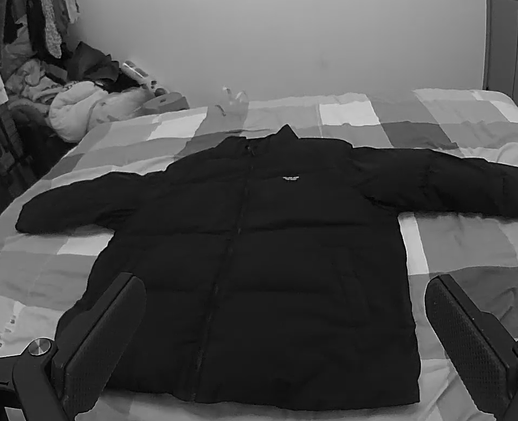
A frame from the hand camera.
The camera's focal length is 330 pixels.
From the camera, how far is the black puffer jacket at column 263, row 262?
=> approx. 0.539 m
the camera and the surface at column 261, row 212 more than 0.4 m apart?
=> yes
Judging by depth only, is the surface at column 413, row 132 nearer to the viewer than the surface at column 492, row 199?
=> no
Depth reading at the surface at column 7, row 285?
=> approx. 0.645 m
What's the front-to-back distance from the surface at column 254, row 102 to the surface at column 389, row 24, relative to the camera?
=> approx. 0.443 m
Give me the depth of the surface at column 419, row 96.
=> approx. 1.012 m
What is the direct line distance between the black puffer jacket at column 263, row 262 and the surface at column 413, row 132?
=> approx. 0.595 m
